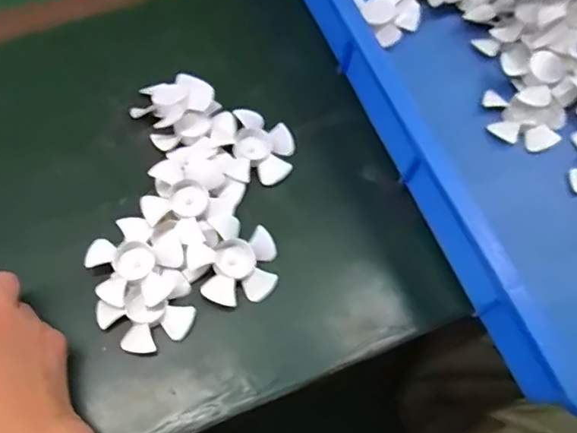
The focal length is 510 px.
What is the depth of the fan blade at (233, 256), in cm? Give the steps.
Endpoints: (232, 216), (232, 308)
Real size ~ 7.2 cm
Size in the image = 308 - 216 = 92 px
Depth = focal length * real size / size in the image = 510 * 7.2 / 92 = 39.9 cm
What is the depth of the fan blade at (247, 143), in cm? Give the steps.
Endpoints: (210, 139), (294, 139)
Real size ~ 7.2 cm
Size in the image = 294 - 210 = 84 px
Depth = focal length * real size / size in the image = 510 * 7.2 / 84 = 43.7 cm
